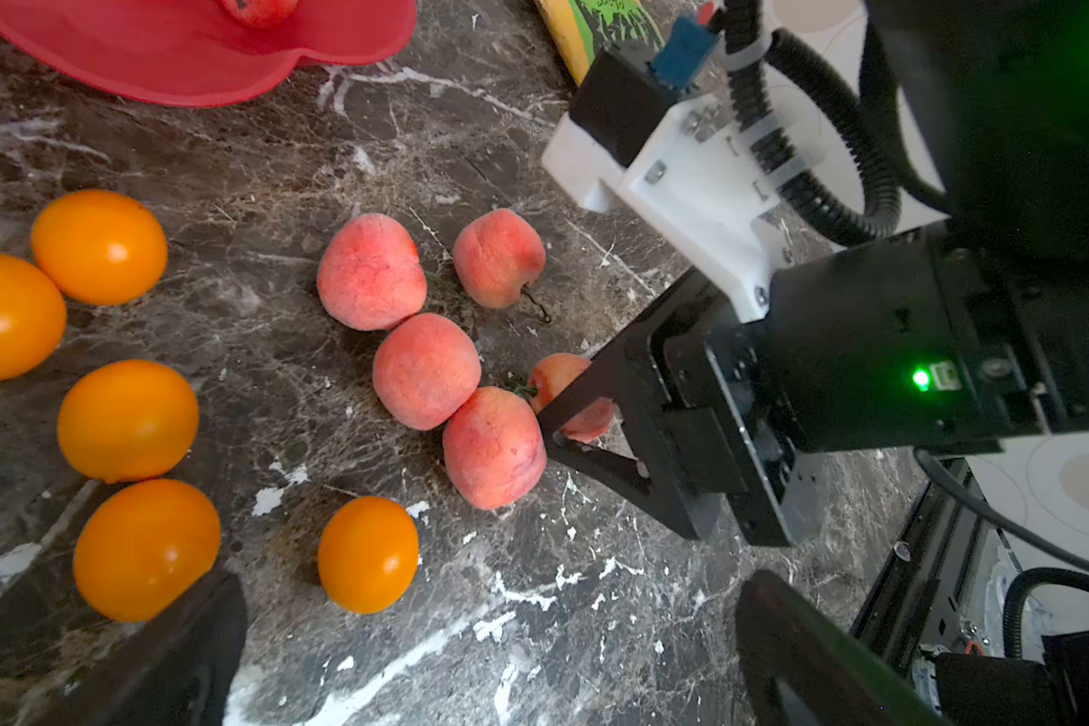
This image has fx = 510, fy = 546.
The breadth of the pink fruit near x=492, y=430 is about 41 millimetres.
The range from the camera to the pink fruit near x=492, y=430 is 188 millimetres.
